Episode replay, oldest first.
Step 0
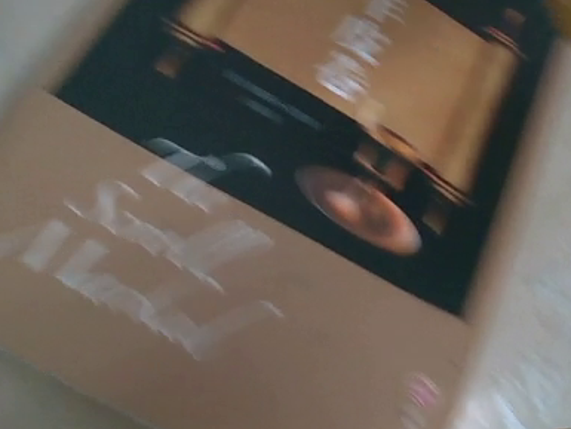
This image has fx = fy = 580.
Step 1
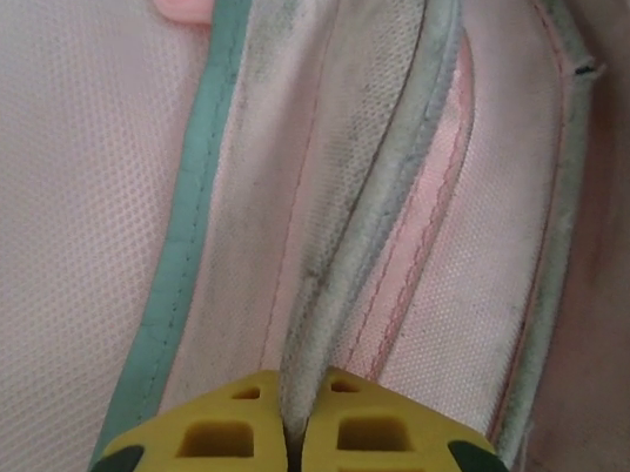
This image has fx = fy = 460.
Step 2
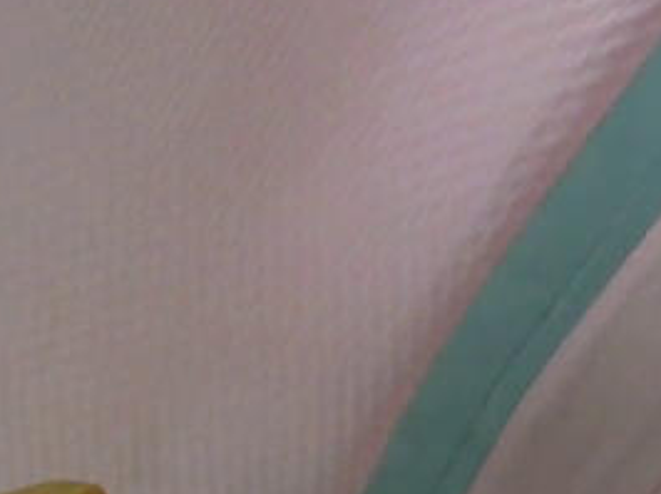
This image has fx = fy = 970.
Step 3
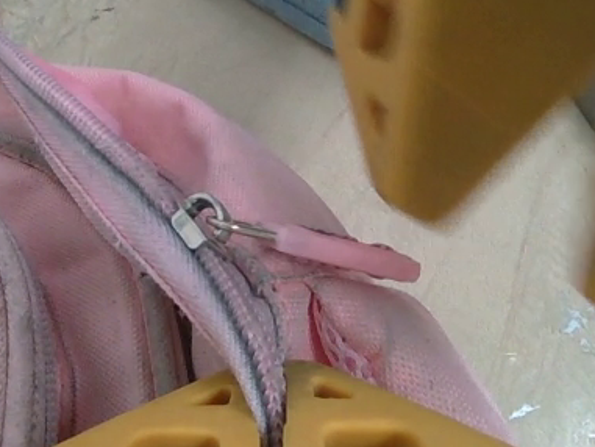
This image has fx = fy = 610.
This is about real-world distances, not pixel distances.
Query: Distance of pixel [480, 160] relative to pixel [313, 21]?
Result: 20.7cm.
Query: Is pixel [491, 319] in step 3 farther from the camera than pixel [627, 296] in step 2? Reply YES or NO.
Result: YES.
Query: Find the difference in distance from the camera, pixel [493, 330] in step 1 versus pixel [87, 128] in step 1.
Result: 2.1cm.
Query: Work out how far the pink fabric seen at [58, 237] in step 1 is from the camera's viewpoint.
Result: 10.5cm.
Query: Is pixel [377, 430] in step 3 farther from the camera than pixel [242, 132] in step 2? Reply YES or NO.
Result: NO.
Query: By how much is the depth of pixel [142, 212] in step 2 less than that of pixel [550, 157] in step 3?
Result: 16.3cm.
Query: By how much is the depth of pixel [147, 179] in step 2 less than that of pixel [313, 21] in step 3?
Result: 17.7cm.
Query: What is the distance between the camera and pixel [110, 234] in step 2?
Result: 11.4cm.
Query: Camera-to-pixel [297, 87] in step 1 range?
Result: 11.0cm.
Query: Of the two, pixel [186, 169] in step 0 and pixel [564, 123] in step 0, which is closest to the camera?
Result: Pixel [186, 169] in step 0.
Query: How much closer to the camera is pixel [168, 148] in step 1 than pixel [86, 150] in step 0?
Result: 4.7cm.
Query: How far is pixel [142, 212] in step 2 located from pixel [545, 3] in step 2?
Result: 5.0cm.
